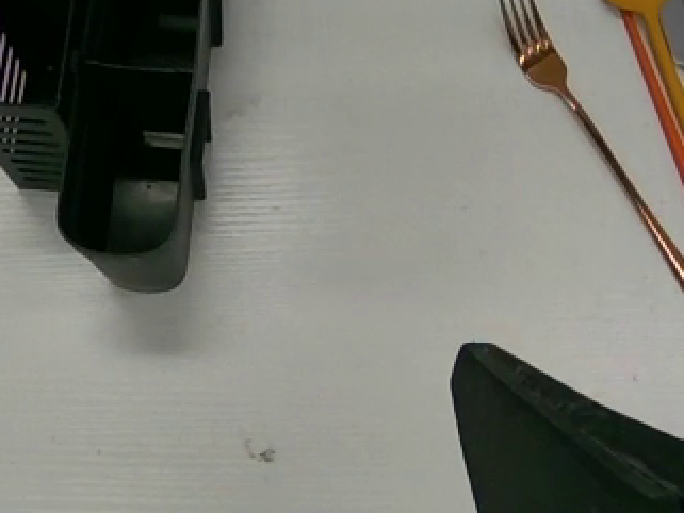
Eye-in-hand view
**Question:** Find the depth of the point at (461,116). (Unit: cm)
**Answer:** Maybe 47 centimeters.

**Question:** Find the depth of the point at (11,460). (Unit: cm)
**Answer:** Maybe 40 centimeters.

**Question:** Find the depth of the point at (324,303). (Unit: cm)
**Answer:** Maybe 44 centimeters.

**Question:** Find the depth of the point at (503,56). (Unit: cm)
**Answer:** Maybe 49 centimeters.

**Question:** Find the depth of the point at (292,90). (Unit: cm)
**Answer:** Maybe 47 centimeters.

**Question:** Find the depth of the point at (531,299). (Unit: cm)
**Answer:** Maybe 46 centimeters.

